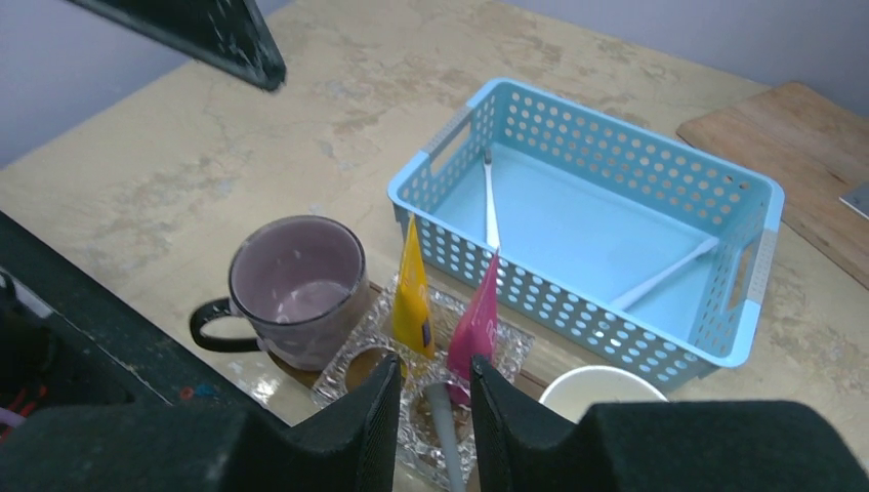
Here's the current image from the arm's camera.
the basket at x=614, y=197 width (real) - 0.30 m
